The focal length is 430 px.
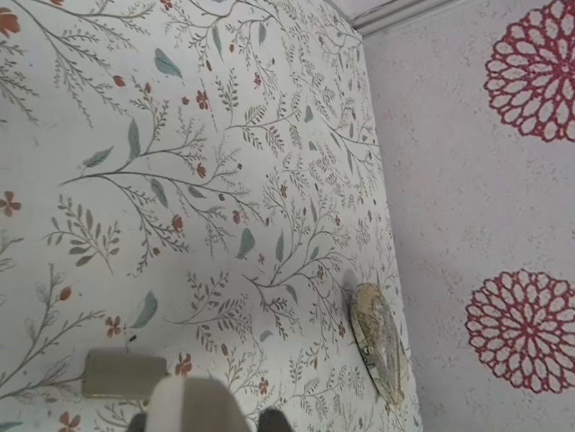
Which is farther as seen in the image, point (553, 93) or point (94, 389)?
point (553, 93)

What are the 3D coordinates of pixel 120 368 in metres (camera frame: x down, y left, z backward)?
(0.085, 0.101, -0.251)

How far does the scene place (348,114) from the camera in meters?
0.68

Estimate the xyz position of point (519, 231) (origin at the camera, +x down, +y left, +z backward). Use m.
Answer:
(0.019, -0.352, -0.758)

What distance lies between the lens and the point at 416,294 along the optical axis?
2.711 ft

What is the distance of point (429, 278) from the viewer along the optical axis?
2.680 ft

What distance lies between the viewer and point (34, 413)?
205mm

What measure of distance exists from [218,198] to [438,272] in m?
0.56

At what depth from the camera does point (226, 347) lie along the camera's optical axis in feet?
1.14

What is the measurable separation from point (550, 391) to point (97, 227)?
0.74 metres

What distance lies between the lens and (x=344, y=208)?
608mm

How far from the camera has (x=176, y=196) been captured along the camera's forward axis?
318 mm

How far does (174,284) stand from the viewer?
1.000 ft

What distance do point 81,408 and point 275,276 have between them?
0.738 feet

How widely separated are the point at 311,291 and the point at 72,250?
29.9 cm

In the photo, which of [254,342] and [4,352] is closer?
[4,352]

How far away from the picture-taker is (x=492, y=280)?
0.78m

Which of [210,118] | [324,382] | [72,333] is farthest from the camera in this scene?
[324,382]

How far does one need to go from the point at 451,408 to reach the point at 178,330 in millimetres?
644

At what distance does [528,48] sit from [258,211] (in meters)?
0.58

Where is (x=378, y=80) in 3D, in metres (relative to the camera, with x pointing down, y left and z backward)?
(-0.246, -0.166, -0.860)

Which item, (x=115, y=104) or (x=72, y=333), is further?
(x=115, y=104)

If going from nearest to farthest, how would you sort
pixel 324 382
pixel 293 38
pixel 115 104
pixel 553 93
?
1. pixel 115 104
2. pixel 324 382
3. pixel 293 38
4. pixel 553 93
